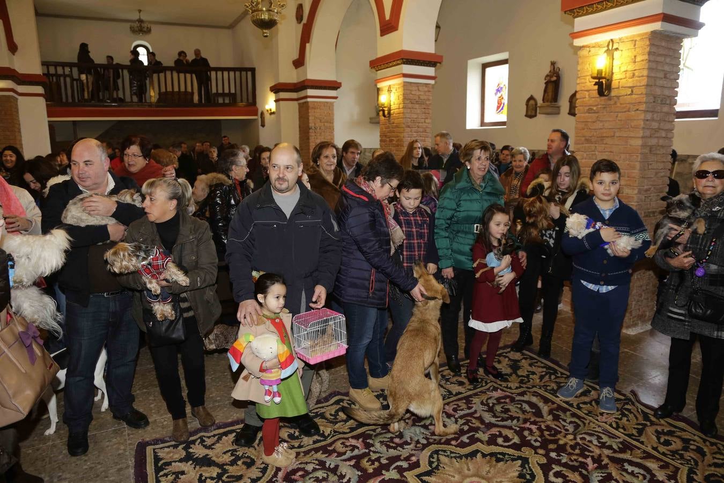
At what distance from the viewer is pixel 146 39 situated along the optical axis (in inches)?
709

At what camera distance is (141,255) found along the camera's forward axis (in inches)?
107

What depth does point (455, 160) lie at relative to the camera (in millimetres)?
7062

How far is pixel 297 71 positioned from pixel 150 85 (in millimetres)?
5591

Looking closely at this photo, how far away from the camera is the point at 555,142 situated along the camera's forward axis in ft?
16.7

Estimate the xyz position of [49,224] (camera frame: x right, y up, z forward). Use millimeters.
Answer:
(-1936, 105, 2947)

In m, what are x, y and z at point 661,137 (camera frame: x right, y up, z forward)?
(3.10, 1.07, 4.93)

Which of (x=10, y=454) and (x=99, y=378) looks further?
(x=99, y=378)

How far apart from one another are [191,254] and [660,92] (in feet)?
15.6

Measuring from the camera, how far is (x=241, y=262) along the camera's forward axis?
2912 mm

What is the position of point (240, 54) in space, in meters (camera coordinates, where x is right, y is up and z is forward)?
(-4.52, 6.96, 17.70)

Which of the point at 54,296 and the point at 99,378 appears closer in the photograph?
the point at 99,378

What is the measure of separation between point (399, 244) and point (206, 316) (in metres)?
1.51

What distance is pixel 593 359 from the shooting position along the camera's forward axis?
4098 millimetres

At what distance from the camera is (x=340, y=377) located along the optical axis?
4164mm

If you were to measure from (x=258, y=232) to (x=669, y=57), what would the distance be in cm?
457

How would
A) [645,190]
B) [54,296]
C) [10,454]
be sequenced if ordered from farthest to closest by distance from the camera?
[645,190], [54,296], [10,454]

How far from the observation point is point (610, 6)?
190 inches

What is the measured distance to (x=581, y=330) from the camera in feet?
11.9

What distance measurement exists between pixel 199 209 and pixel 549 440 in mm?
3621

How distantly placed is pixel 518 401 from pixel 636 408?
0.84 metres

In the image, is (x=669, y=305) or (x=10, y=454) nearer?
(x=10, y=454)

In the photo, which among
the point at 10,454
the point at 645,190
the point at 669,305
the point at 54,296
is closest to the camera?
the point at 10,454
